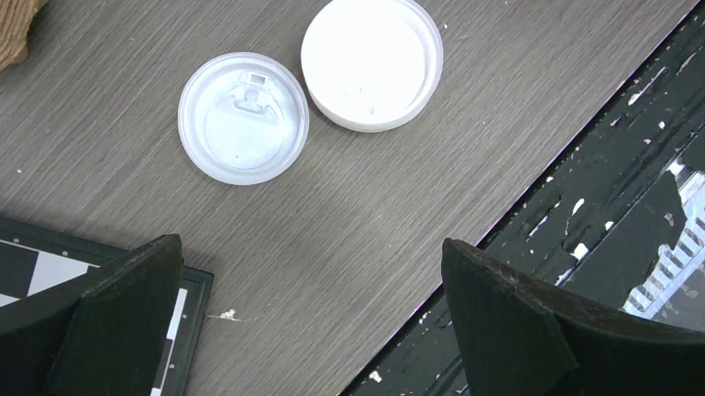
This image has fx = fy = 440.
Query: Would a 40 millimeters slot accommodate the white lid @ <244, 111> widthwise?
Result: no
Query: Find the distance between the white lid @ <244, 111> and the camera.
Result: 321 millimeters.
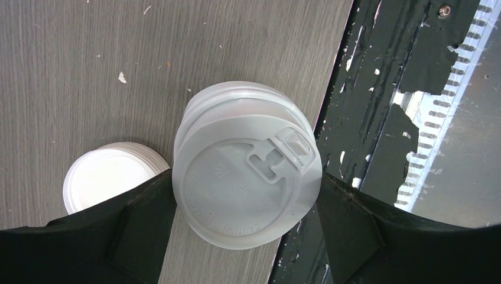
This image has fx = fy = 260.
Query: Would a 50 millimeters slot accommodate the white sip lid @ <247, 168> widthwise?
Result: no
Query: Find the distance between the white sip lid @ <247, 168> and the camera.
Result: 122 millimeters.
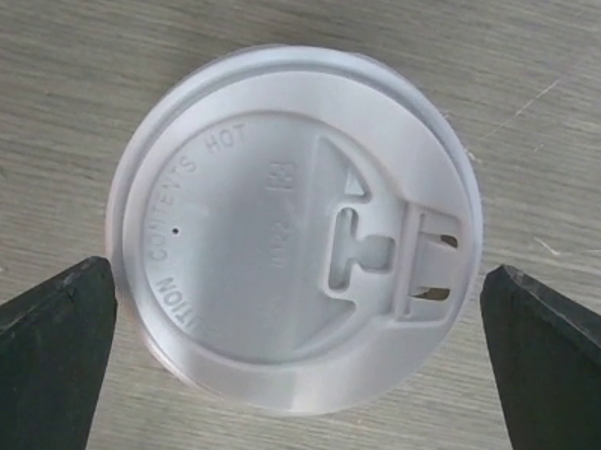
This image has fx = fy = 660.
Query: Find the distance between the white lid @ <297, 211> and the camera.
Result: 142 millimeters.
